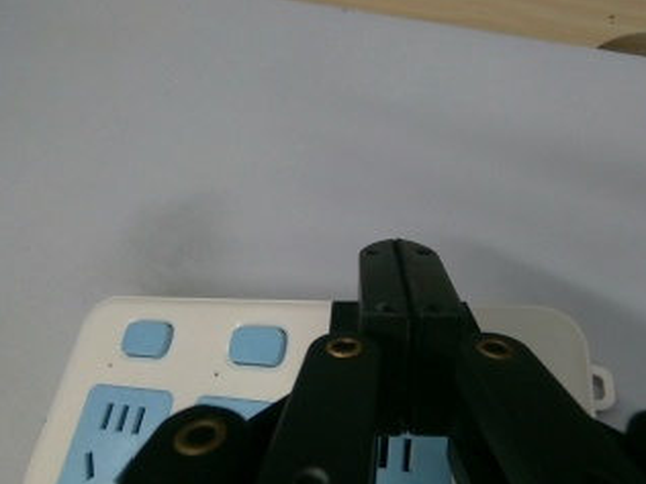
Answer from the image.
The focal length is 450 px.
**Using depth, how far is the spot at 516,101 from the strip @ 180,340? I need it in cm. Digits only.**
15.7

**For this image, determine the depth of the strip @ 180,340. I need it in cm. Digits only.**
14.7

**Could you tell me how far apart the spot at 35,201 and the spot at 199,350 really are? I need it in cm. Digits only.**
17.7

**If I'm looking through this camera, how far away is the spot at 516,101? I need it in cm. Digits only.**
17.7

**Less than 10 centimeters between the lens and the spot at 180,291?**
no

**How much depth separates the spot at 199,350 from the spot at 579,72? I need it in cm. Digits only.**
3.1

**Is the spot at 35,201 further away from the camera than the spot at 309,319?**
yes

